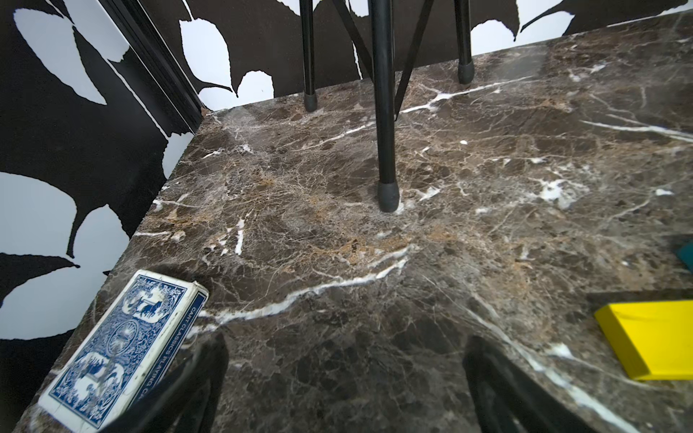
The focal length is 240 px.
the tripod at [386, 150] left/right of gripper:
Right
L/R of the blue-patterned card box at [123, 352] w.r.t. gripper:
Left
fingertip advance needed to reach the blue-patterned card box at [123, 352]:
4 cm
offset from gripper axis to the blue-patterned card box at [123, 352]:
14 cm left and 6 cm down
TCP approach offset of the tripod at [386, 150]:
12 cm
